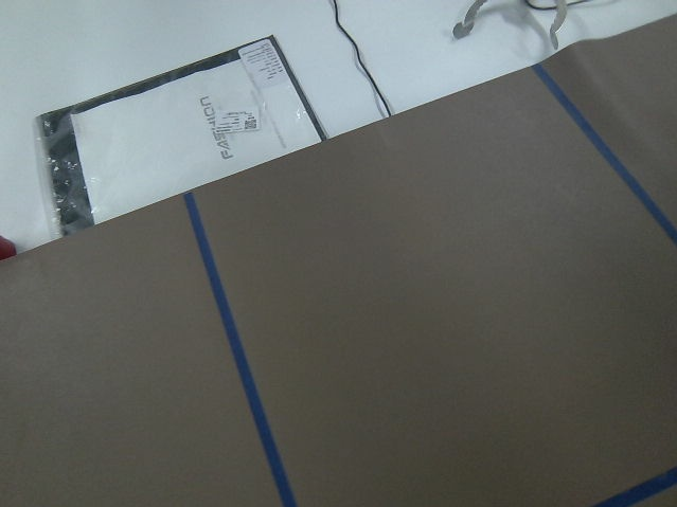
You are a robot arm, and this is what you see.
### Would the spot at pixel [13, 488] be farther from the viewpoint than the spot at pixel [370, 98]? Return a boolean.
false

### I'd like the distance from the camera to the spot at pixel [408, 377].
40.8 cm

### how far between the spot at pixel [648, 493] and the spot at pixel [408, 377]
19.2 cm

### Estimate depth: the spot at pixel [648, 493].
35.8 cm

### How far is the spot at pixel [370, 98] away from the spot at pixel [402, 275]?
31.9 cm

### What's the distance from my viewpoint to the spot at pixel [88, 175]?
64.5 cm

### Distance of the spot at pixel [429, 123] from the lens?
51.7 cm

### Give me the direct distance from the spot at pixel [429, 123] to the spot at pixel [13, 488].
50.1 cm

